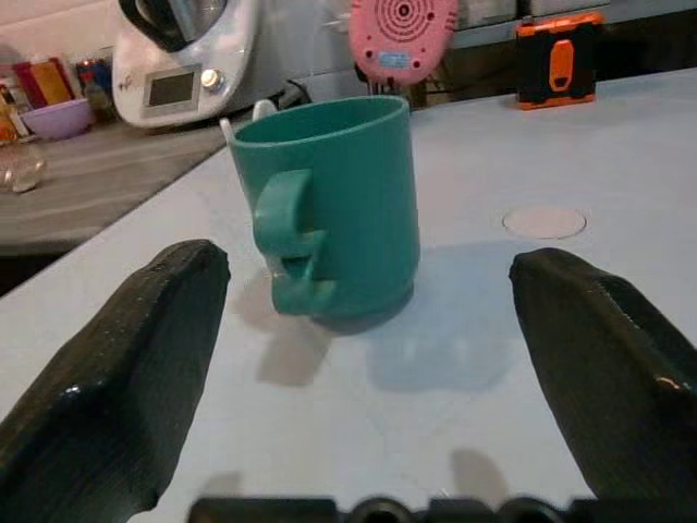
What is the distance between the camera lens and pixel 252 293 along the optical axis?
0.852 feet

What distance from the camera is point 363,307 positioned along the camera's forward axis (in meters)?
0.20

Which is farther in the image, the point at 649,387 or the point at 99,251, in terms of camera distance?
the point at 99,251

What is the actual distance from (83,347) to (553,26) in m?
0.52

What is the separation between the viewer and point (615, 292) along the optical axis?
0.242ft

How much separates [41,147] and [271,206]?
100.3cm

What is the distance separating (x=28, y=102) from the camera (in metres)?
1.06

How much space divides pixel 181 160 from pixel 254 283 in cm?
37.4

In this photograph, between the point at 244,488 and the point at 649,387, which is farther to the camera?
the point at 244,488

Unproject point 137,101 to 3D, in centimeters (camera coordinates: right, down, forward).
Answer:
(-37.6, -27.7, 78.3)

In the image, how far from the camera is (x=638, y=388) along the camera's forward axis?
0.06m

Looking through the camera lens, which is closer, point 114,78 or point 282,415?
point 282,415

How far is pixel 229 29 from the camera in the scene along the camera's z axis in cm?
73.7

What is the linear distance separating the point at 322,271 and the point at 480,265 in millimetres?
101

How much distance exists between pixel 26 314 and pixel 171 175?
0.872ft

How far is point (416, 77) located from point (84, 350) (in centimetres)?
56.5

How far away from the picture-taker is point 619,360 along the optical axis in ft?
0.22

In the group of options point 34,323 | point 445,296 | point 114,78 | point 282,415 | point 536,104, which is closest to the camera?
point 282,415

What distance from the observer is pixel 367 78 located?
1.913 feet

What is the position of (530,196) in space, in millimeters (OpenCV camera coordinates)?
(125, -42, 304)

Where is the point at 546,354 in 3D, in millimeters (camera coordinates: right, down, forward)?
(40, 19, 89)

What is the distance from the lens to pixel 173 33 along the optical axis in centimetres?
75.1

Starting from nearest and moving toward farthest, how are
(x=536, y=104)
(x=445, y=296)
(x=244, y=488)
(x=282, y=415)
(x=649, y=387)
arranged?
1. (x=649, y=387)
2. (x=244, y=488)
3. (x=282, y=415)
4. (x=445, y=296)
5. (x=536, y=104)
